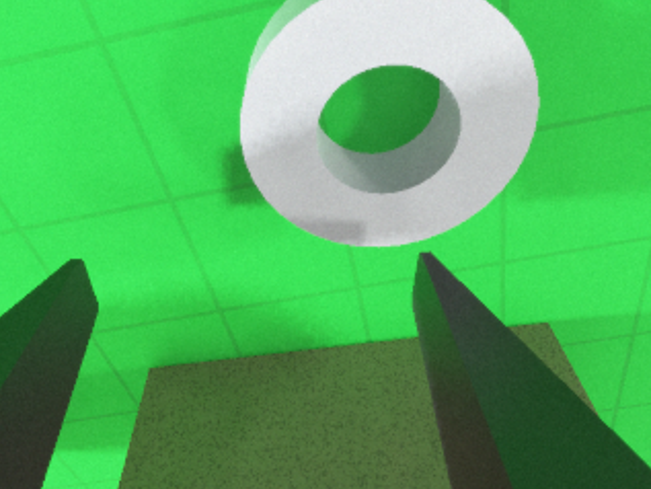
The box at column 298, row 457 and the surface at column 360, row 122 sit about 9.9 cm from each other.
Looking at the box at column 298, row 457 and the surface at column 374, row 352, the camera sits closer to the box at column 298, row 457.
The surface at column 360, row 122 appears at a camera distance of 13.0 cm.
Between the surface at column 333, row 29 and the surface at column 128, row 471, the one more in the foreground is the surface at column 333, row 29.
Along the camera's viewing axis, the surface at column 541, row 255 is 16.4 cm out.
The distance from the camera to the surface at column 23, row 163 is 13.2 cm.
